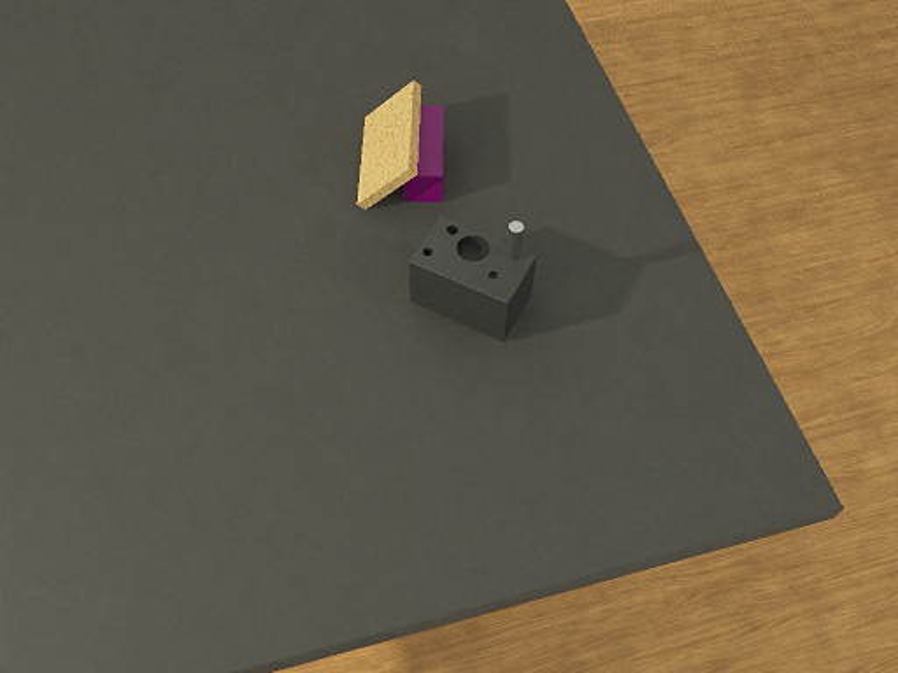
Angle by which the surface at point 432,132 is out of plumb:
90°
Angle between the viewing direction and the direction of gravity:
33°
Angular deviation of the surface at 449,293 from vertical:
0°
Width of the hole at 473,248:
3.4 cm
